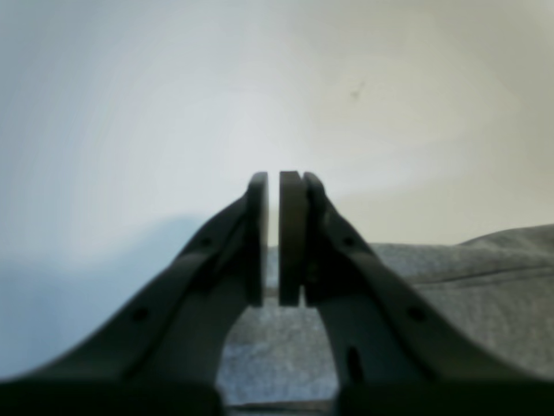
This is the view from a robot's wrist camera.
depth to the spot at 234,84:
22.4 centimeters
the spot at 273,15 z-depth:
22.8 centimeters
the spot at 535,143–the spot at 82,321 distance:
29.3 centimeters
